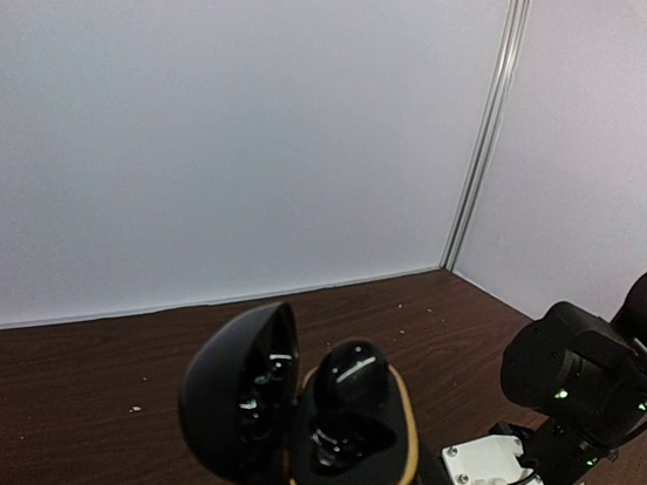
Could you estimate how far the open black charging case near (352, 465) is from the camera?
6.1 centimeters
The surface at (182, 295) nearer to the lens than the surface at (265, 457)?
No
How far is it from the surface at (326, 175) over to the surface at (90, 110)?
38.0 centimeters
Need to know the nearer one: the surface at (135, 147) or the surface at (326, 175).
The surface at (135, 147)
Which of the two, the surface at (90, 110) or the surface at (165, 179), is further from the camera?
The surface at (165, 179)
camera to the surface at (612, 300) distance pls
65.5 centimeters
